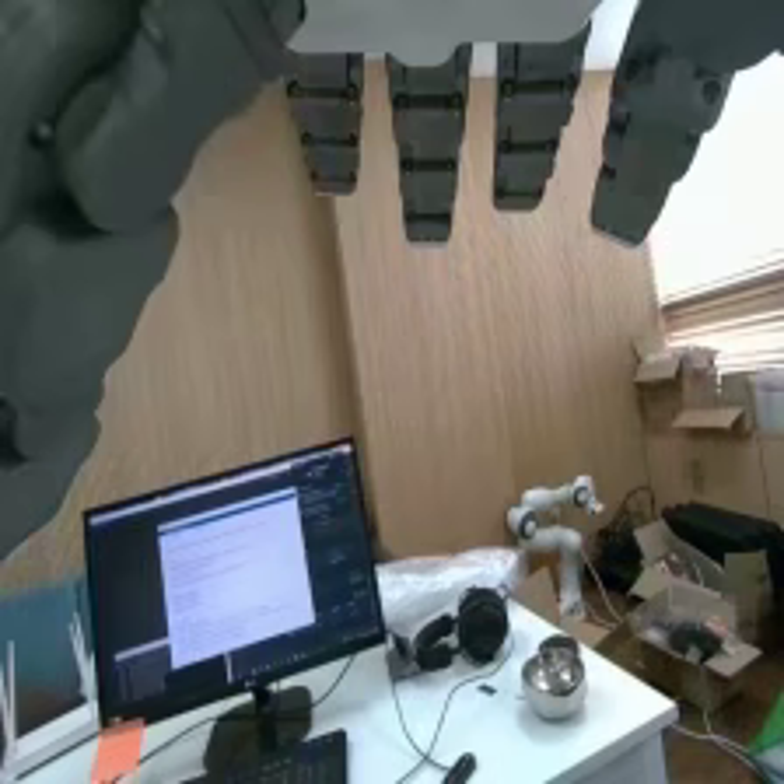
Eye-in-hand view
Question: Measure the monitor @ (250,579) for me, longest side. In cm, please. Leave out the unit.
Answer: 52.4

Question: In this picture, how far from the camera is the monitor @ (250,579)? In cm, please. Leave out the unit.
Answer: 94.5

